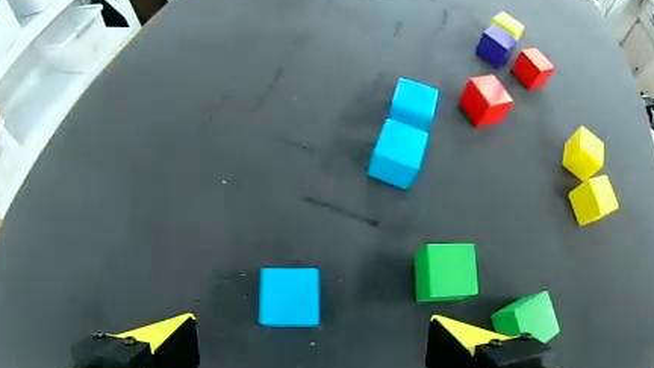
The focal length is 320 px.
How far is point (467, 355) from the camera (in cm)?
7.3
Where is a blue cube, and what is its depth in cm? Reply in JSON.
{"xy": [288, 288], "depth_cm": 16.4}
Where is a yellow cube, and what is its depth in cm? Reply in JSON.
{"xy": [577, 152], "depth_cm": 19.7}
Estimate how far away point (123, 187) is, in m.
0.23
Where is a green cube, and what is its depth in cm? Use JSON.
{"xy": [445, 271], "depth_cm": 16.4}
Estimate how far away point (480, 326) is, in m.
0.17
